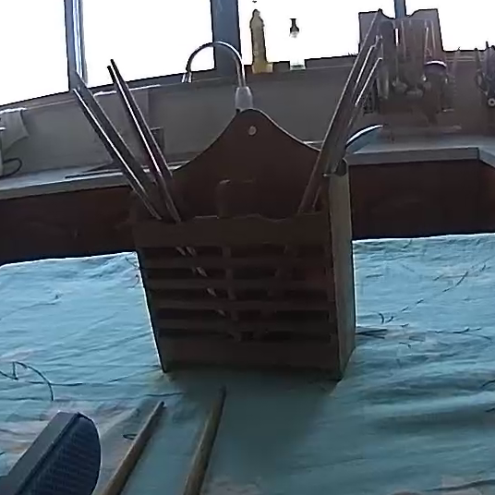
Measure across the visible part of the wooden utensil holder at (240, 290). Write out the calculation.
Physical size: about 19.0 cm
Edge pixels: (237, 115), (248, 367)
Size in pixels = sqrt((248 - 237)^2 + (367 - 115)^2) = 252 px
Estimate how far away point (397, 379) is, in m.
0.38
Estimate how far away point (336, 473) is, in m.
0.28
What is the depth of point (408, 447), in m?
0.30
